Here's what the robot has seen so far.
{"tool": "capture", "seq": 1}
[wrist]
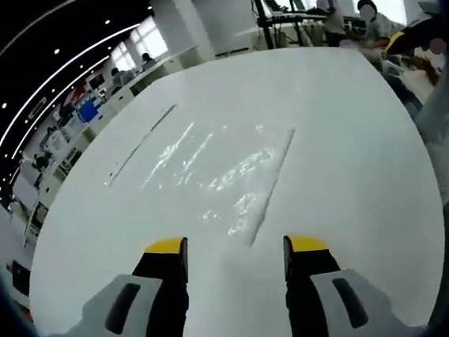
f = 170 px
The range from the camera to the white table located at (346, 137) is 7.1 in.
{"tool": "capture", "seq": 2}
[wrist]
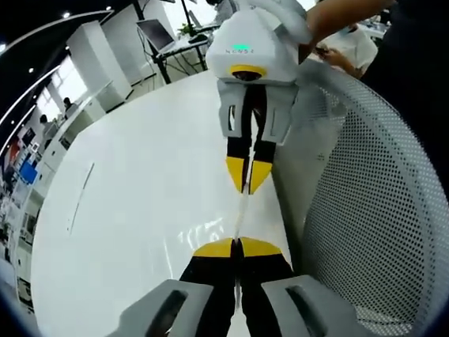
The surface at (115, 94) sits 123.4 in from the camera.
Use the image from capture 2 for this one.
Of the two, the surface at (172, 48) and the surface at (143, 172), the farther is the surface at (172, 48).
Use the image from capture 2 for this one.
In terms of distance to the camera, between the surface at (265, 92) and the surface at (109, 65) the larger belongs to the surface at (109, 65).
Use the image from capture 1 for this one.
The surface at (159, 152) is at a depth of 12.5 in.
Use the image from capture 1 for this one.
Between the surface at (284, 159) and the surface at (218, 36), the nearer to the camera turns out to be the surface at (284, 159).
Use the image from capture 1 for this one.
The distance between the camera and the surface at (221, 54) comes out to 154.0 in.
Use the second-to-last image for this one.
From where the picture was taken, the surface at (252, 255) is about 5.6 in away.
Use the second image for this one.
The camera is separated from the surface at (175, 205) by 11.3 in.
